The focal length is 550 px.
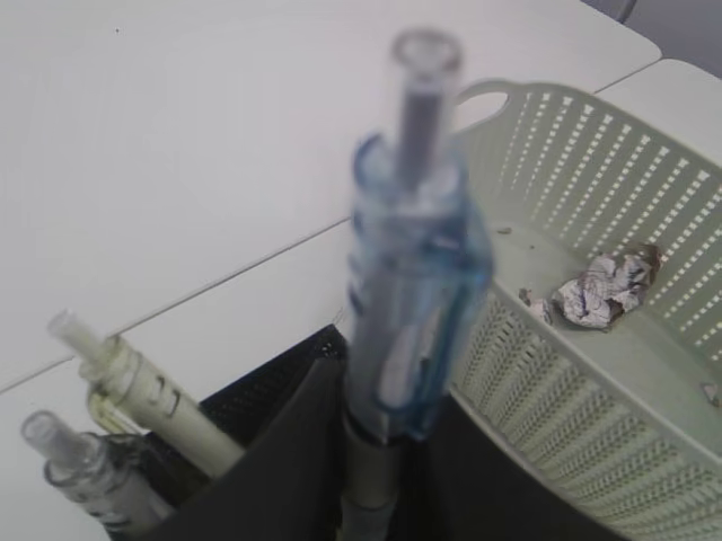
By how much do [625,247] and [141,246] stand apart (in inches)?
10.65

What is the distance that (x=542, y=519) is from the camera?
65mm

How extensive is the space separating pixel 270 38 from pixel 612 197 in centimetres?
30.0

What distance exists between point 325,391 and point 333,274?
0.686 feet

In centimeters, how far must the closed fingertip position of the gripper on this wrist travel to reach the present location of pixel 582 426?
11.7

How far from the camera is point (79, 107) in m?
0.365

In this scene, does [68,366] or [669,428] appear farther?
[68,366]

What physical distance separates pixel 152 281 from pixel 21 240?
2.81 inches

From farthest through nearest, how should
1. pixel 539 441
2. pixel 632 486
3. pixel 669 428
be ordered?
pixel 539 441, pixel 632 486, pixel 669 428

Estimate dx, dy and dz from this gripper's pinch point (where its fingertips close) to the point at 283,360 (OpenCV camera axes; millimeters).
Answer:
(-23, -2, 29)

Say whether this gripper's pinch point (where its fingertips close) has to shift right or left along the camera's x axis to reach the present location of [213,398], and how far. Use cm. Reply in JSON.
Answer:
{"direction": "left", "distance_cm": 3.9}

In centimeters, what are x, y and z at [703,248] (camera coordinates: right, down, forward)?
(17.9, -0.2, 29.4)

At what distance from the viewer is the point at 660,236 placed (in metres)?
0.308

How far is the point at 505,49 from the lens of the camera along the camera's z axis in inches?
20.57

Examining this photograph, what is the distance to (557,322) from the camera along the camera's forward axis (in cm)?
30.8

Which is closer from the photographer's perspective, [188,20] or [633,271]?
[633,271]

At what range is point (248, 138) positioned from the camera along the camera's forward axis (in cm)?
37.5

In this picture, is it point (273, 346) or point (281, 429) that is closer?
point (281, 429)

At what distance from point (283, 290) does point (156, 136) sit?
14.6 centimetres

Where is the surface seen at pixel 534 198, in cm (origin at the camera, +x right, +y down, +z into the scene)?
(10.7, -3.3, 34.7)

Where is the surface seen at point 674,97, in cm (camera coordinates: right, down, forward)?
(28.7, -14.2, 51.6)

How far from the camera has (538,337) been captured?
195mm

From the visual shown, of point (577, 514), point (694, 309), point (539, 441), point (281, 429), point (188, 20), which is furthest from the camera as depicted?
point (188, 20)

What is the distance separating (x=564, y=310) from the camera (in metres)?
0.299

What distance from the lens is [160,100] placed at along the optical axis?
0.384 meters

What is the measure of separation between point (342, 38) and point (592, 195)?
10.48 inches

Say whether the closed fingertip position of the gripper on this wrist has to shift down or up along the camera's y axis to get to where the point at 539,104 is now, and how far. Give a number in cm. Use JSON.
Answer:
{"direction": "up", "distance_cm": 11.4}
